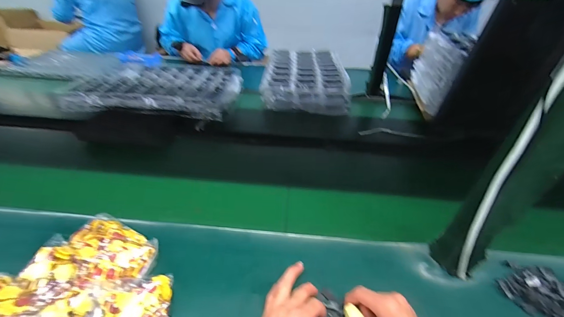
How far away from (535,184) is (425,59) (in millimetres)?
739

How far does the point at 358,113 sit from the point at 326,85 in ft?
0.908

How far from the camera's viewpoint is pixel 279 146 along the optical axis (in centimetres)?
81.1

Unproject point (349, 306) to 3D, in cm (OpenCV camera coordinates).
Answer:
(9.5, 20.7, 35.4)

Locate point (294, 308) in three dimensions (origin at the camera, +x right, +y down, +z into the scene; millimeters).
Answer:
(16, 184, 309)

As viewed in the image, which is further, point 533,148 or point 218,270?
point 218,270

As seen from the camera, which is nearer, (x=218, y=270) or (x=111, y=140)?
(x=218, y=270)

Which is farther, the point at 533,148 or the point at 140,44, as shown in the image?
the point at 140,44

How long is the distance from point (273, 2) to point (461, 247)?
1.481 metres

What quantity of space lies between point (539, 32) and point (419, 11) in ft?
3.021

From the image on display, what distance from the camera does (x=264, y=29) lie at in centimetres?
151.1

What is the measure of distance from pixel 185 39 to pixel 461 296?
137.8 centimetres

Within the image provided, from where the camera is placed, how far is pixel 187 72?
914 mm

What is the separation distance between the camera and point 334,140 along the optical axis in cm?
78.9

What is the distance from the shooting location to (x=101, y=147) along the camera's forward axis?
27.39 inches

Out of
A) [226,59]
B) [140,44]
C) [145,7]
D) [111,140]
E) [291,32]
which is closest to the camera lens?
[111,140]

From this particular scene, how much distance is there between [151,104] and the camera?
2.391 ft

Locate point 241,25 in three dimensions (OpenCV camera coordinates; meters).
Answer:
(-0.195, -0.638, 1.208)

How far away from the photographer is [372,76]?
3.066 ft

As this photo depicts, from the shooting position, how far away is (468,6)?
3.465 ft

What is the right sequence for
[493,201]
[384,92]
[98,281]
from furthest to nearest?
[384,92]
[98,281]
[493,201]

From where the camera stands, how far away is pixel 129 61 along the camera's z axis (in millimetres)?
1015

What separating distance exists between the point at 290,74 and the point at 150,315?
31.62 inches
